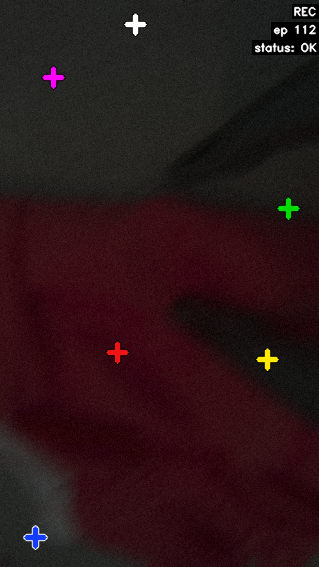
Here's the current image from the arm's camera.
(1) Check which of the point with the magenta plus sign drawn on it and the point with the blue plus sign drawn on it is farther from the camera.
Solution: the point with the blue plus sign drawn on it
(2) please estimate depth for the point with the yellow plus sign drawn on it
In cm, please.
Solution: approx. 7.2 centimetres
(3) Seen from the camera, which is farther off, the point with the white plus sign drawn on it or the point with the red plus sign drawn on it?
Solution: the point with the red plus sign drawn on it
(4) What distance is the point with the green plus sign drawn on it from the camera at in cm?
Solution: approx. 9.6 centimetres
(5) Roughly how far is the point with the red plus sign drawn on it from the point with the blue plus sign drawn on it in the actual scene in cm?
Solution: approx. 23.5 centimetres
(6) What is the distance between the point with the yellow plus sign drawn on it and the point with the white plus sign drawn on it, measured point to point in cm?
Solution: approx. 9.6 centimetres
